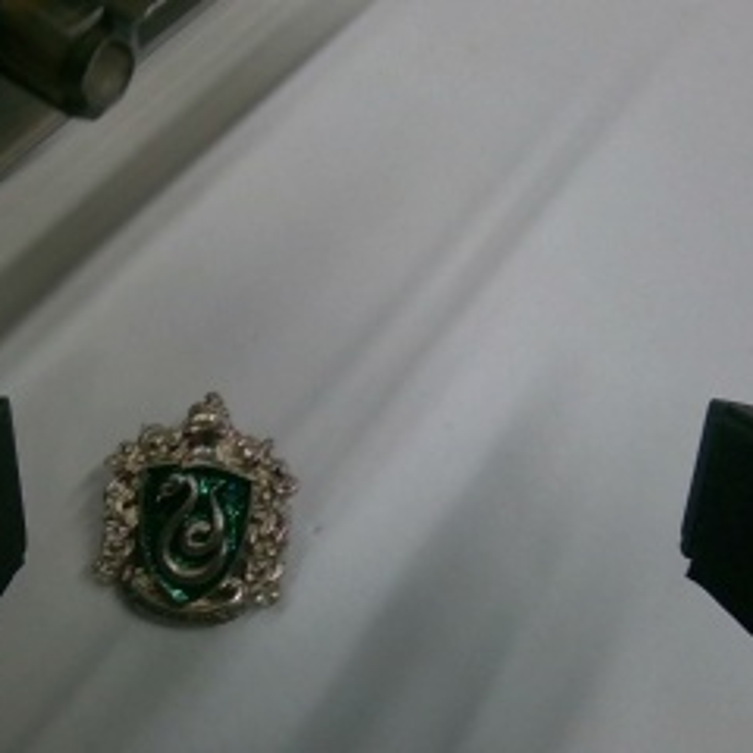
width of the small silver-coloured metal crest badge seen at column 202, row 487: 3.3 cm
